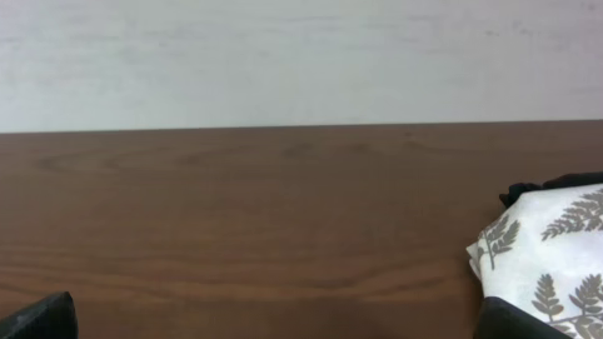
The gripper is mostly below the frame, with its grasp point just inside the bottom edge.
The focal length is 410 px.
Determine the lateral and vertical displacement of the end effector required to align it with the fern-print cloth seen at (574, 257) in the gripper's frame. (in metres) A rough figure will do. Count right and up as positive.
(+0.19, -0.08)
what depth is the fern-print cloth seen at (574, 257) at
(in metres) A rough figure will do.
0.25
